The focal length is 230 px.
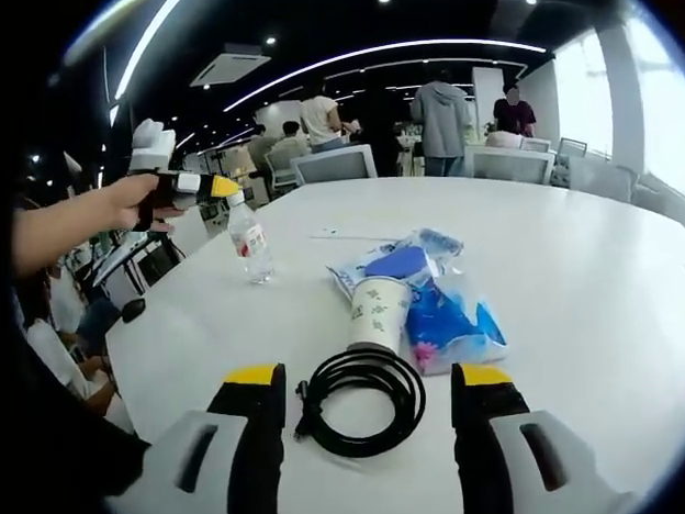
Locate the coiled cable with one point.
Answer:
(360, 399)

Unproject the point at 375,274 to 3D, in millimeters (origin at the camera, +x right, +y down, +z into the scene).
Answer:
(53, 27, 368)

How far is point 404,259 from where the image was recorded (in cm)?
38.6

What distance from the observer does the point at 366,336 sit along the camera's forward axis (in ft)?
0.70

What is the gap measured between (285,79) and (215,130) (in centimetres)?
214.7

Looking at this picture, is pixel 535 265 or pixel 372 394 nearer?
pixel 372 394

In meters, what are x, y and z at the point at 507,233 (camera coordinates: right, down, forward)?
(0.361, -0.055, 0.418)

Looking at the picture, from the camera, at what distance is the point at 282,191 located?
125.69 inches

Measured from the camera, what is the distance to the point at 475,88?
3367 mm

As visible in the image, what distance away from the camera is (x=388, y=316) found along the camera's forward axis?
0.23 metres

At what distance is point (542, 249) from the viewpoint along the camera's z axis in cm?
33.9

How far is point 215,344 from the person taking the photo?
316mm

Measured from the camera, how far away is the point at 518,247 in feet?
1.20

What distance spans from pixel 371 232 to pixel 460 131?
1674mm

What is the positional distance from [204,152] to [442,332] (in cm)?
611.7

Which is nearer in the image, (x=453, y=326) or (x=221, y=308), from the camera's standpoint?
(x=453, y=326)

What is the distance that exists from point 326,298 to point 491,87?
5.72m

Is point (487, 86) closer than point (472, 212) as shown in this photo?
No
